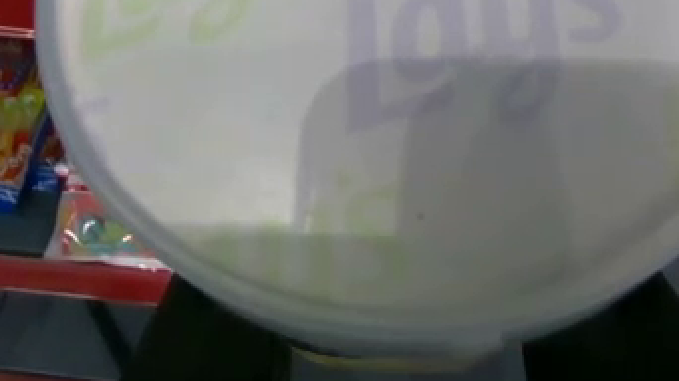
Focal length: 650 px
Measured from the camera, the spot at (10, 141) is 66.8 cm away.
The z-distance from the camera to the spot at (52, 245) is 65.0 cm.
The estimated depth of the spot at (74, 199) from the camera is 65.9 cm.
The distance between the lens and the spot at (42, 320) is 102.7 cm.
